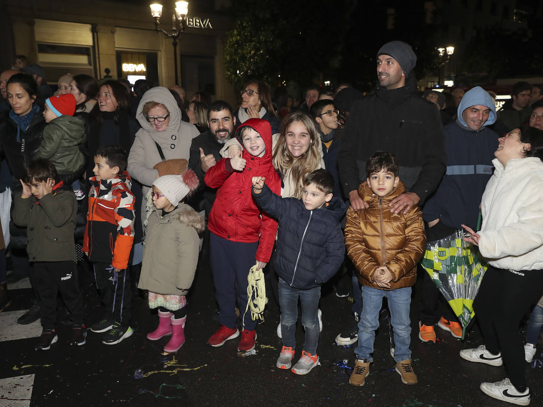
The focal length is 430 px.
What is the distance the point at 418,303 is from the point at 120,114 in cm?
411

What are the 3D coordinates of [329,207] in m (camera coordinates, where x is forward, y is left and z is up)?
(3.65, -0.49, -0.03)

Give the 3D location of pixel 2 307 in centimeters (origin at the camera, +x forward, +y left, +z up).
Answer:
(505, 312, -120)

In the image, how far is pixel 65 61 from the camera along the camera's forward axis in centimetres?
1734

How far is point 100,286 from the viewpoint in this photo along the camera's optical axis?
4.42 meters

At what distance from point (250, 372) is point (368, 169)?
2.02 m

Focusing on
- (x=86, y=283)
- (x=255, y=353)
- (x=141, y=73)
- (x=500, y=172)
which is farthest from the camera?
(x=141, y=73)

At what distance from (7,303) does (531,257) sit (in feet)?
17.8

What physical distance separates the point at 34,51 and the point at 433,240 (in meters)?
17.1

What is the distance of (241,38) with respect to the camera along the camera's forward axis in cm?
1681

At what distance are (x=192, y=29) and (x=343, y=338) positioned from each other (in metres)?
19.6

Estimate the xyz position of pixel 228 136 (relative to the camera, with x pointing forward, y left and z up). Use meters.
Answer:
(4.53, 0.44, 0.70)

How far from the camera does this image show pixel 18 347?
4206mm

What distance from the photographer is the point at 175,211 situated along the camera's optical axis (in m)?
4.06

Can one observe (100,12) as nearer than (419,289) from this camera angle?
No

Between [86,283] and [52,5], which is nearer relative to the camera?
[86,283]

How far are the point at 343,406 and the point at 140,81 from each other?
6.00 meters

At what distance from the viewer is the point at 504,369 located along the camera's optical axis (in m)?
3.79

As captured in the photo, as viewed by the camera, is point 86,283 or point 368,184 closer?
point 368,184

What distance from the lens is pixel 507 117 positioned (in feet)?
26.8

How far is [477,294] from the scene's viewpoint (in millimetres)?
3647

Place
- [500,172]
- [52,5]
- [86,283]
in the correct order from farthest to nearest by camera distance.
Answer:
[52,5], [86,283], [500,172]

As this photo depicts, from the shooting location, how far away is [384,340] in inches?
169
